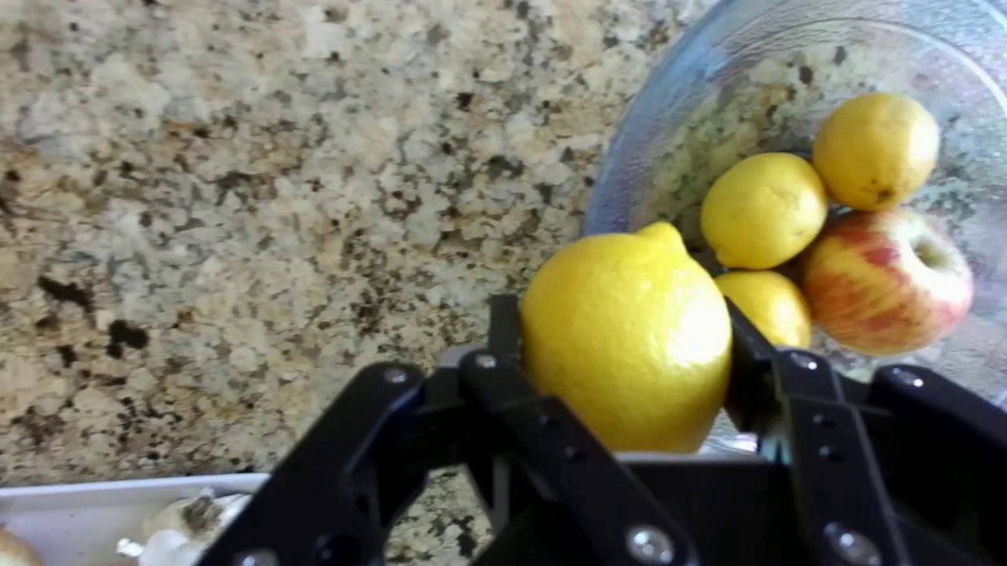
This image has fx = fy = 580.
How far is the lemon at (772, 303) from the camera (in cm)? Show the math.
Actual size ≈ 5.1 cm
Opposite edges: (741, 271), (809, 341)
Size in pixels = √((809 − 741)² + (341 − 271)²) = 98 px
Distance from the camera = focal length × actual size / size in pixels = 580 × 5.1 / 98 = 30.2 cm
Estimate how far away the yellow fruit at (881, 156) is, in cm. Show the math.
Actual size ≈ 5.7 cm
Opposite edges: (840, 106), (912, 193)
Size in pixels = √((912 − 840)² + (193 − 106)²) = 113 px
Distance from the camera = focal length × actual size / size in pixels = 580 × 5.7 / 113 = 29.3 cm
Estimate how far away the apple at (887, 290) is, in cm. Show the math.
Actual size ≈ 7.6 cm
Opposite edges: (882, 212), (892, 354)
Size in pixels = √((892 − 882)² + (354 − 212)²) = 142 px
Distance from the camera = focal length × actual size / size in pixels = 580 × 7.6 / 142 = 31.0 cm
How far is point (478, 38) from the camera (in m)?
0.316
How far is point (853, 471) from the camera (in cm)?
8.5
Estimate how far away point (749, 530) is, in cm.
8.2
